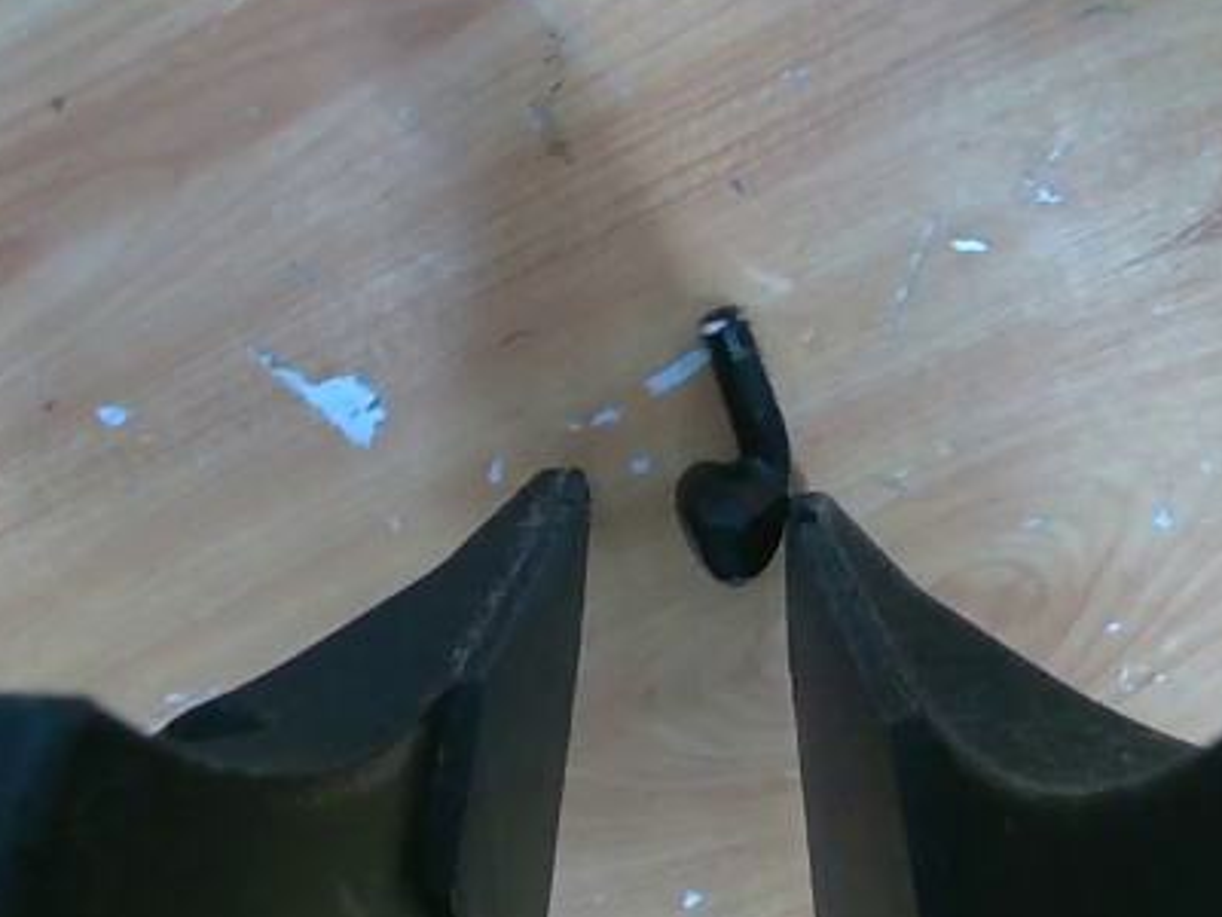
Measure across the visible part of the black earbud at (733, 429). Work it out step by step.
True span ≈ 3.6 cm
Edge pixels: (733, 307), (733, 582)
Apparent span = 582 - 307 = 275 px
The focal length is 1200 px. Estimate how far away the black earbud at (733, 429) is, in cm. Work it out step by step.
Distance = focal length × true span / apparent span = 1200 × 3.6 / 275 = 15.7 cm
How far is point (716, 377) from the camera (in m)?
0.147
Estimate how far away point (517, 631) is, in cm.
9.9
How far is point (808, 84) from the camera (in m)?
0.138
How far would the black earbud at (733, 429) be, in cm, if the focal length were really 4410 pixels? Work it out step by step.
Distance = focal length × true span / apparent span = 4410 × 3.6 / 275 = 57.7 cm
